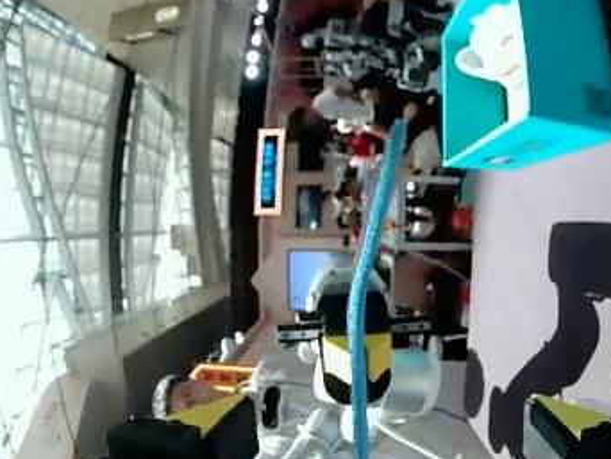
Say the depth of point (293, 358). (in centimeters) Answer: 129.1
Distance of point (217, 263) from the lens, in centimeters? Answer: 708.9
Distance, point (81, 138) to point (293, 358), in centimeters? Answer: 522.5
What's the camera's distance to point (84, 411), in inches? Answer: 154.6
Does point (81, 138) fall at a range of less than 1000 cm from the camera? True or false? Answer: True
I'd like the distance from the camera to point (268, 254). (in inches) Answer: 284.8
